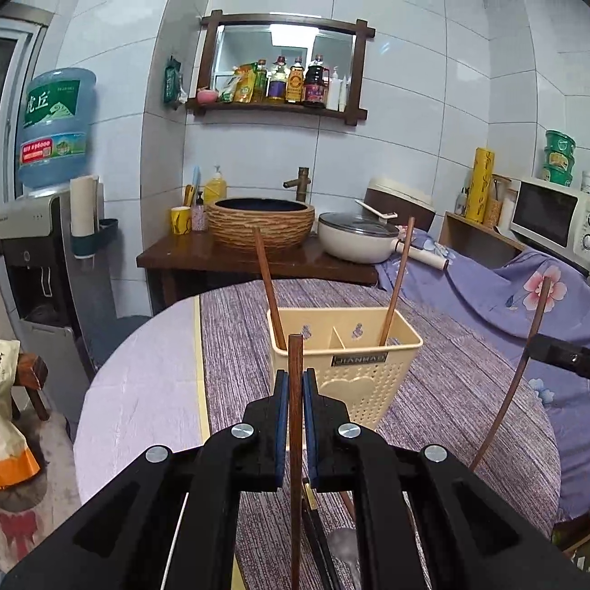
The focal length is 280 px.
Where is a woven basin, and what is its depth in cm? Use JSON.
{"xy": [283, 222], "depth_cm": 82.1}
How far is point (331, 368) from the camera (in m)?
0.234
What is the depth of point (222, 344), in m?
0.454
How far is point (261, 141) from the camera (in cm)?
104.5
